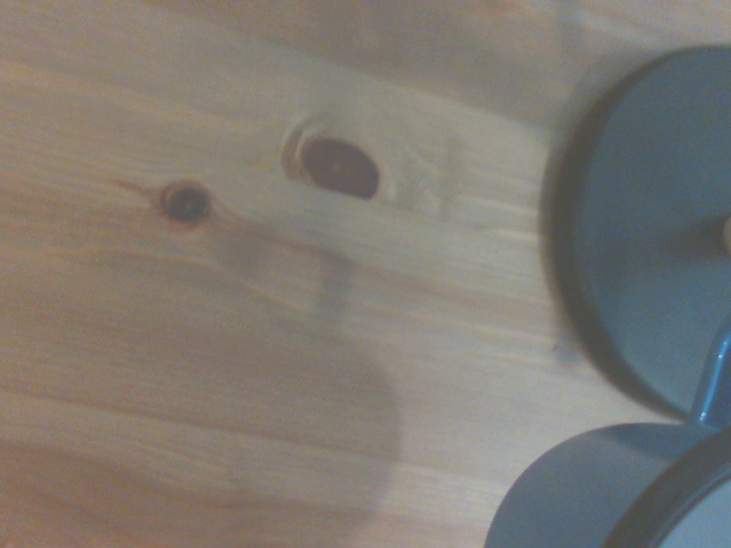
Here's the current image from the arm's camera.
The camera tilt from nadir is 15°.
